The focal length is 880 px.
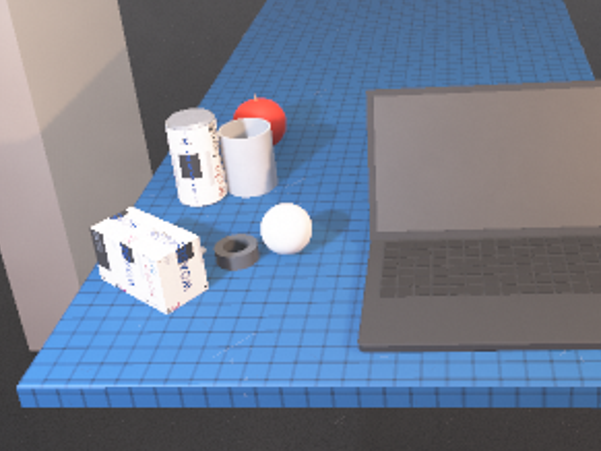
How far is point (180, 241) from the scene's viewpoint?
3.302ft

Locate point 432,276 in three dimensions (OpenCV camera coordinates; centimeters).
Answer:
(14.9, 5.7, 99.5)

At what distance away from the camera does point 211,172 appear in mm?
1199

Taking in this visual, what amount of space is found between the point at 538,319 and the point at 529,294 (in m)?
0.044

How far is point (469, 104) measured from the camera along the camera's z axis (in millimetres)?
1052

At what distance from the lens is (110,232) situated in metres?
1.041

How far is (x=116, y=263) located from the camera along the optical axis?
1.046m

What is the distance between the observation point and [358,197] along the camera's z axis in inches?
47.09

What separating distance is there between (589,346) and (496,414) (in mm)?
1258

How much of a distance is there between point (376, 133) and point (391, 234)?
12.5cm

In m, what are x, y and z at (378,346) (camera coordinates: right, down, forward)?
(0.080, 0.122, 0.904)

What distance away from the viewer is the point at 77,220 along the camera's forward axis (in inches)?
92.51

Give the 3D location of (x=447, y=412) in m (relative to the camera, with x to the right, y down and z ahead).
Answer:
(0.346, 0.437, 2.102)

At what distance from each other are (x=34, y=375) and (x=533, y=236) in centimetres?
57.4

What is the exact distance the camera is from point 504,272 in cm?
98.3

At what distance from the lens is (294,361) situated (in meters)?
0.916
